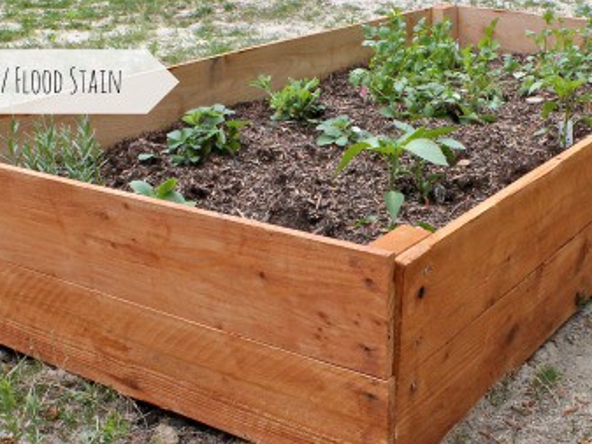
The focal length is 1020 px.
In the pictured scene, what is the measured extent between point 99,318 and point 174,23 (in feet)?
17.0

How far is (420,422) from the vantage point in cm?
224

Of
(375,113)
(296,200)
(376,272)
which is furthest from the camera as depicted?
(375,113)

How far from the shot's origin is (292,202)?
3012mm

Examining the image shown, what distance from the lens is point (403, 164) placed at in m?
3.27

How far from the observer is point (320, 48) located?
14.8ft

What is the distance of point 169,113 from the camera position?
372cm

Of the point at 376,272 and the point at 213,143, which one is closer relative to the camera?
the point at 376,272

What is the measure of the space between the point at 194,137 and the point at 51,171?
0.57 meters

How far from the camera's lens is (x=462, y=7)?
5.28m

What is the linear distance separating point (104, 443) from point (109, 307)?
1.10ft

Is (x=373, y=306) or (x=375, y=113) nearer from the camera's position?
(x=373, y=306)

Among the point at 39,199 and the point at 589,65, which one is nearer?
the point at 39,199

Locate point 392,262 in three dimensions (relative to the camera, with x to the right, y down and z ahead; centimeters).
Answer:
(19, 8, 199)

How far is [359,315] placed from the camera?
206 centimetres

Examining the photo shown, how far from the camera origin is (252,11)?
796cm

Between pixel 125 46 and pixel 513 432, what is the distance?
4.75 m

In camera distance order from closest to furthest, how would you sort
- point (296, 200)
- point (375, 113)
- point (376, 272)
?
point (376, 272), point (296, 200), point (375, 113)

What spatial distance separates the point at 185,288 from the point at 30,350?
0.65m

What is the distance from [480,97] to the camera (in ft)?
13.7

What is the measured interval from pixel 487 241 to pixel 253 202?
2.98ft

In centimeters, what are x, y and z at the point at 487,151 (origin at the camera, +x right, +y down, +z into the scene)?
(66, -24, 349)

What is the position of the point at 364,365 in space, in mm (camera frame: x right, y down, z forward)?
(141, 297, 2094)
